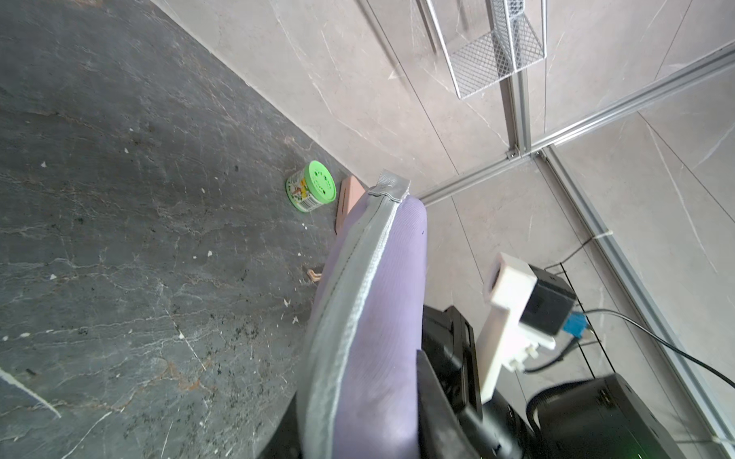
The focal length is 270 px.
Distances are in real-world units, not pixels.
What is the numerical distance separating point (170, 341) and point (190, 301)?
0.114 ft

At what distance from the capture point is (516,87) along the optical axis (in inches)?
22.31

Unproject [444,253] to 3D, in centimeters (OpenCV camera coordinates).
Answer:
(24.3, 6.7, 85.9)

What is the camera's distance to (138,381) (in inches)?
8.15

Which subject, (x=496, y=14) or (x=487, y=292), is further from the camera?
(x=496, y=14)

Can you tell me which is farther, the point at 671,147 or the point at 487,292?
the point at 671,147

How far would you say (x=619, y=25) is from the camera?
511 mm

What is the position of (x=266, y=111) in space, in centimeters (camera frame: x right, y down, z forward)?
(-17.5, -19.3, 46.4)

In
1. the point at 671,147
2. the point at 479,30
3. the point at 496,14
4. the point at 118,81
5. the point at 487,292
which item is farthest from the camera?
the point at 671,147

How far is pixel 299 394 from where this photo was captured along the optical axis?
6.2 centimetres

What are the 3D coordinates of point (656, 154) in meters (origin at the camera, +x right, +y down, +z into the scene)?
(0.700, -0.170, 0.645)

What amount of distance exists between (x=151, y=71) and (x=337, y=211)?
34.0 cm

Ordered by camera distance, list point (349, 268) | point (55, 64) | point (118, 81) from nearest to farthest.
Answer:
point (349, 268)
point (55, 64)
point (118, 81)

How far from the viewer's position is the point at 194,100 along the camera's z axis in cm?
33.9

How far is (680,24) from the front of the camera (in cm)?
53.5

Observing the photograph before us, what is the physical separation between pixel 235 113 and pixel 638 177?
894 mm

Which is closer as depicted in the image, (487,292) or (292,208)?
(487,292)

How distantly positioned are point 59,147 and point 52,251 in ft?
0.264

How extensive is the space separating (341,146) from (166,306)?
487 millimetres

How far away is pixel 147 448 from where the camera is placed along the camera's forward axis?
20.0 centimetres

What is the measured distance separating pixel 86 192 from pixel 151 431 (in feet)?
0.587

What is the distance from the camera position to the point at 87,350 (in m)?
0.189

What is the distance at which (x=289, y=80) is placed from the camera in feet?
1.566
